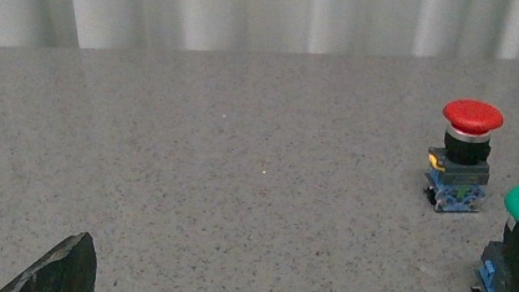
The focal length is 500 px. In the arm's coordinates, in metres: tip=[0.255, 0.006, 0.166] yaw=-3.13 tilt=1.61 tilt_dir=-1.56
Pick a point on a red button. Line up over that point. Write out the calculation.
Red button: pixel (474, 117)
Where the gripper would land: below the picture
Error right in the picture ≈ 0.145 m
Error up in the picture ≈ 0.215 m
Picture right, in the arm's axes = (cos(yaw), sin(yaw)) = (cos(-3.13), sin(-3.13)) = (-1.000, -0.012)
Picture up, in the arm's axes = (-sin(yaw), cos(yaw)) = (0.012, -1.000)
Move = error right · picture right + error up · picture up = 0.145 · (-1.000, -0.012) + 0.215 · (0.012, -1.000) = (-0.142, -0.217) m
Target = tip + move = (0.255, 0.006) + (-0.142, -0.217) = (0.113, -0.211) m
Length of the move = √((-0.142)² + (-0.217)²) = 0.259 m
Lined up already (within 0.02 m)? 0.259 ≥ 0.02, so no
